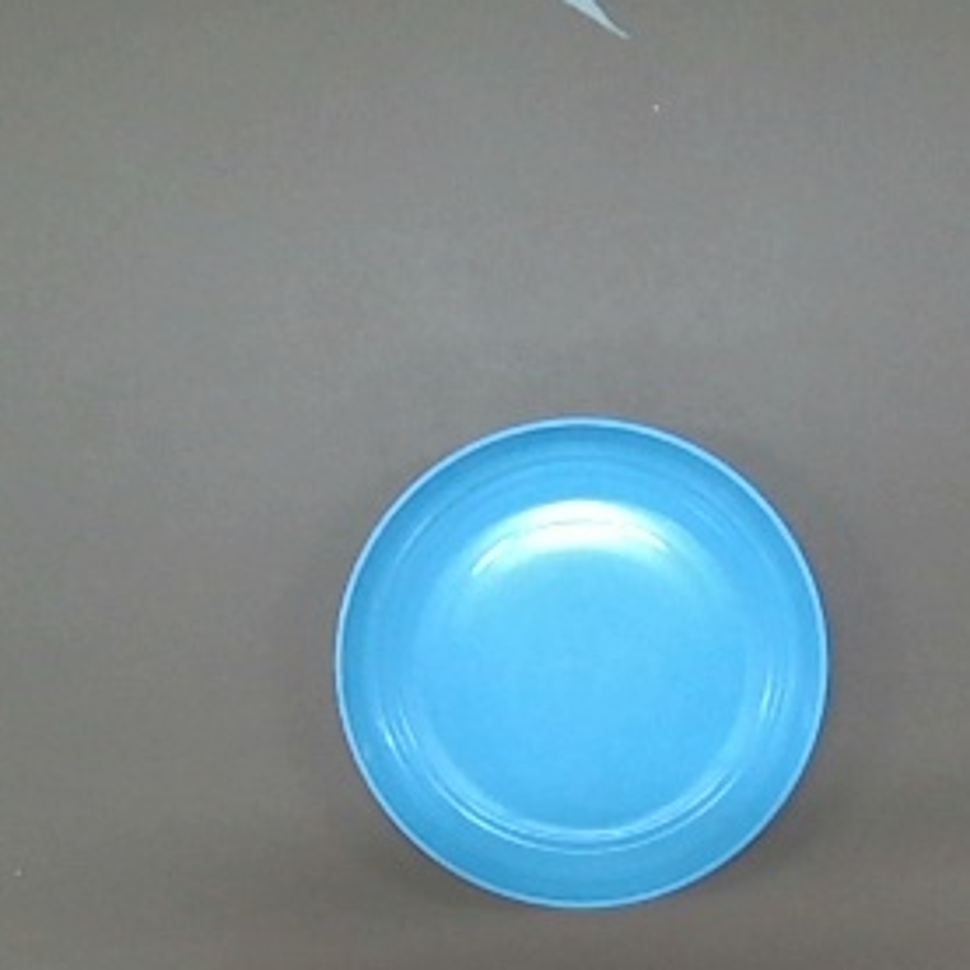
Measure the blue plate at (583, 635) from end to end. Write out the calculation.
Actual size ≈ 19.7 cm
Opposite edges: (337, 663), (824, 663)
Size in pixels = 824 - 337 = 487 px
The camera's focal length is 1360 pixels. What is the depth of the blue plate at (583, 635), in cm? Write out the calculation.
Depth = focal length * actual size / size in pixels = 1360 * 19.7 / 487 = 55.0 cm
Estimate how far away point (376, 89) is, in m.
0.55
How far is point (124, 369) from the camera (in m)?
0.56
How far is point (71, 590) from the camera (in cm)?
56.9
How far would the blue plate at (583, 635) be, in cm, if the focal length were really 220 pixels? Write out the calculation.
Depth = focal length * actual size / size in pixels = 220 * 19.7 / 487 = 8.9 cm
